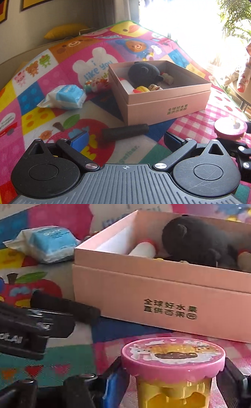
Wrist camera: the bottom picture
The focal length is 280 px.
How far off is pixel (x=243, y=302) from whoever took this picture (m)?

0.215 metres.

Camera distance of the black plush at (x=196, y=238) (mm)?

322 millimetres.

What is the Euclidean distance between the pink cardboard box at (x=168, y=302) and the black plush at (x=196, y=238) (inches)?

4.9 inches.

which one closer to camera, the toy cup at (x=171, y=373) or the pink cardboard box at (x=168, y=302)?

The toy cup.

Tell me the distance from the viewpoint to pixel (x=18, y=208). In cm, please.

51.7 centimetres.

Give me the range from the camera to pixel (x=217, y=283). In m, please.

0.216 metres.

